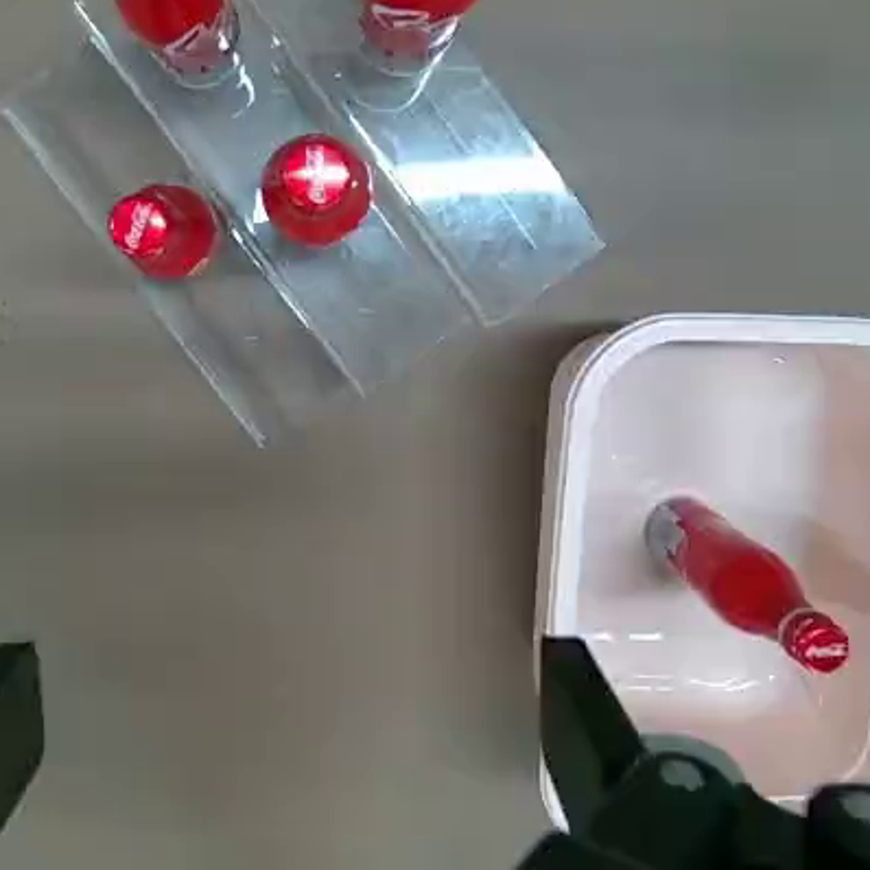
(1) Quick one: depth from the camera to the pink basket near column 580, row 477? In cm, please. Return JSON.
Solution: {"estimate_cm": 46.3}
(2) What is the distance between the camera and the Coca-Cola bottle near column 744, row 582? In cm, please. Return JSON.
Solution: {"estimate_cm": 49.3}
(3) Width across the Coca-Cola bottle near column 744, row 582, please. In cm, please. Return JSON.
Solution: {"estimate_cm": 5.2}
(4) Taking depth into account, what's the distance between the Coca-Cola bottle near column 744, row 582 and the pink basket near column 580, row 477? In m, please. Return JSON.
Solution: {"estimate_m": 0.128}
